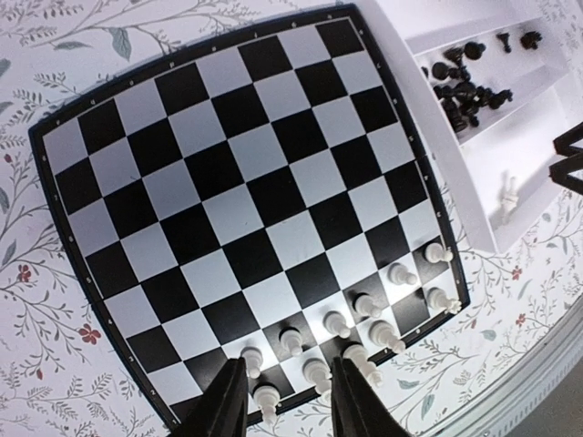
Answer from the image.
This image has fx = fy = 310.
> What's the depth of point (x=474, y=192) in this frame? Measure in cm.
21.8
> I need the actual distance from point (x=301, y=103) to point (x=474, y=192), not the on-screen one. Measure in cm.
15.1
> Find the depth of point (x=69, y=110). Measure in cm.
17.8
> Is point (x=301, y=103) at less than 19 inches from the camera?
Yes
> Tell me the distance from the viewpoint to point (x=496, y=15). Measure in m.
0.261
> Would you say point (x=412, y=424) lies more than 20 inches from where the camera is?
No
